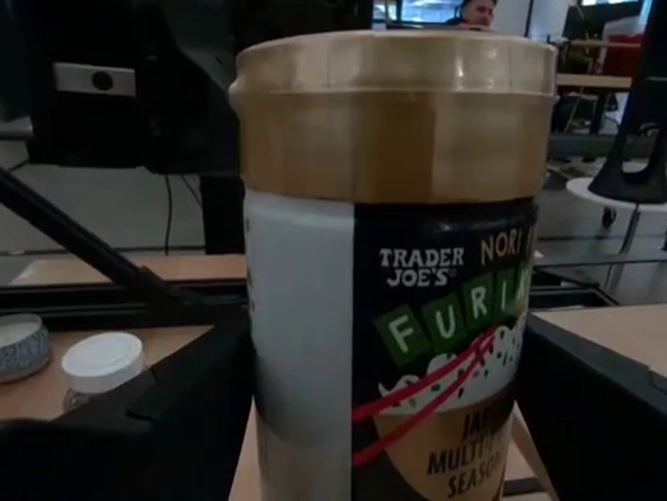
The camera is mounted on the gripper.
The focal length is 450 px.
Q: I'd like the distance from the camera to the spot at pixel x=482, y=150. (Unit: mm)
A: Approx. 69 mm
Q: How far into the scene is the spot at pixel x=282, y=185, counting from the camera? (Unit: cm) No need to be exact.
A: Approx. 8 cm
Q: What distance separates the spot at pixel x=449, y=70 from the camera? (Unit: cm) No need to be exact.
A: Approx. 6 cm
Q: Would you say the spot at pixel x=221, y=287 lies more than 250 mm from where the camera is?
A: Yep
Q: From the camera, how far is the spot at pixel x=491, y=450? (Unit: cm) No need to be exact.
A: Approx. 8 cm
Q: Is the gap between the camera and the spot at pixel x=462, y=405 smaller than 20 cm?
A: Yep
